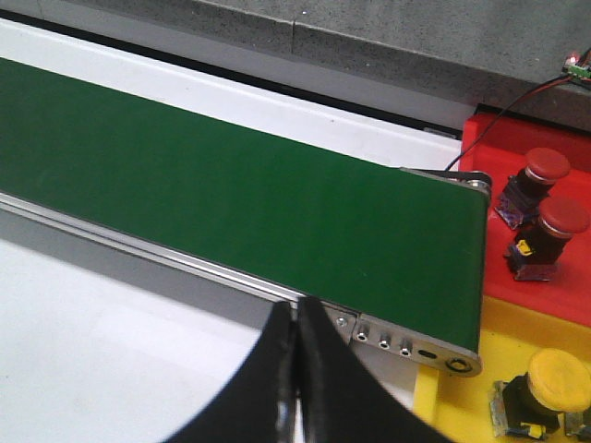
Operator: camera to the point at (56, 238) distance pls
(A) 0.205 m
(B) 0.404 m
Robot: B
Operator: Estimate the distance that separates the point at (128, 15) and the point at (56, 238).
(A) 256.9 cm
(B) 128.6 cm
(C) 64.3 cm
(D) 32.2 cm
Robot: D
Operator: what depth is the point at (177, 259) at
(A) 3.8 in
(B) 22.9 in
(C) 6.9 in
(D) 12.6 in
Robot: D
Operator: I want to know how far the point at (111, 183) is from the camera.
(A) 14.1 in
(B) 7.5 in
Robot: A
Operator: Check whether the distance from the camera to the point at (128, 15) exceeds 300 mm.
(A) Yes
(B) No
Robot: A
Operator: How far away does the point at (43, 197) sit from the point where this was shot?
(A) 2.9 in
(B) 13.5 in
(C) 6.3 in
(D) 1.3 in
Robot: B
